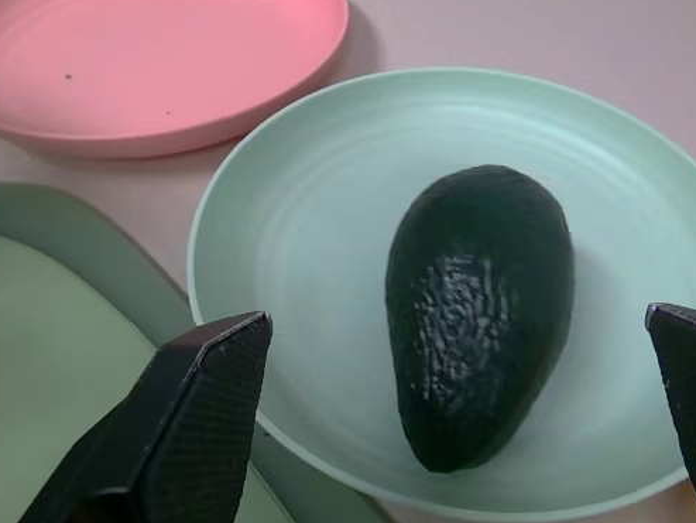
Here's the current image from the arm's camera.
Question: Tell me how long the avocado is, end to end.
Answer: Roughly 88 millimeters

Question: What's the minimum gripper opening that fits around the avocado?
Answer: Roughly 51 millimeters

